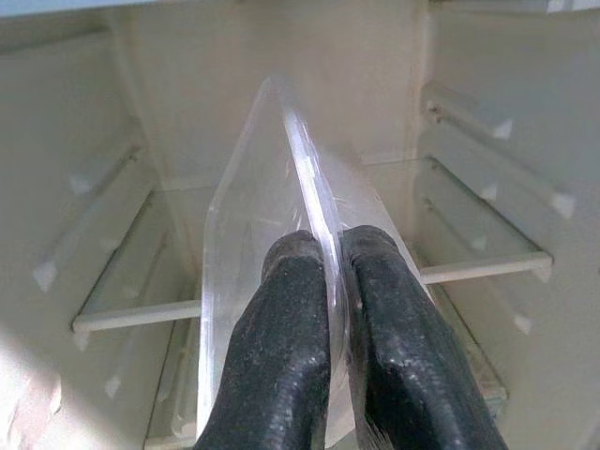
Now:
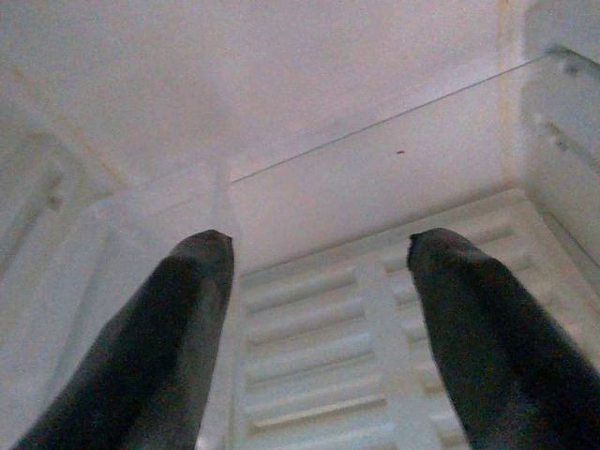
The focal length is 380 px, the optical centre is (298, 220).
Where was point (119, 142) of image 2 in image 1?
[189, 143]
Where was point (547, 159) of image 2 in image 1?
[425, 218]
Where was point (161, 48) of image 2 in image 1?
[237, 101]
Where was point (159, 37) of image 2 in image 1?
[239, 95]
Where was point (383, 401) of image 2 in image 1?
hidden
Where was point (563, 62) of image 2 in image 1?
[432, 164]
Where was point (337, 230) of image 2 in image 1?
hidden
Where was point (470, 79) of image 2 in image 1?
[389, 162]
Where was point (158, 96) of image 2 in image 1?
[224, 124]
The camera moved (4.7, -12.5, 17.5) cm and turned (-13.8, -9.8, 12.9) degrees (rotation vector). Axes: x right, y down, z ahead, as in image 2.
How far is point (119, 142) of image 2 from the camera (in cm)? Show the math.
In image 1: (189, 143)
Lens distortion: small
Corrected for the turn = (189, 143) rotated by (13.8, 9.8, -12.9) degrees = (226, 67)
Shift in x = 226 - 119 = 107 px
Pixels from centre = 226 - 298 = -72 px
Depth = (focal length * move right - pixels from centre * move ahead) / shift = (380 * 4.7 - (-72) * 17.5) / 107 = (1786 - (-1260)) / 107 = 3046 / 107 = 28.5 cm
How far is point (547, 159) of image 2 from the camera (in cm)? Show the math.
In image 1: (425, 218)
Lens distortion: small
Corrected for the turn = (425, 218) rotated by (13.8, 9.8, -12.9) degrees = (494, 81)
Shift in y = 81 - 159 = -78 px
Pixels from centre = 81 - 220 = -139 px
Depth = (focal length * move down - pixels from centre * move ahead) / shift = (380 * (-12.5) - (-139) * 17.5) / (-78) = (-4750 - (-2432.5)) / (-78) = -2317.5 / (-78) = 29.7 cm
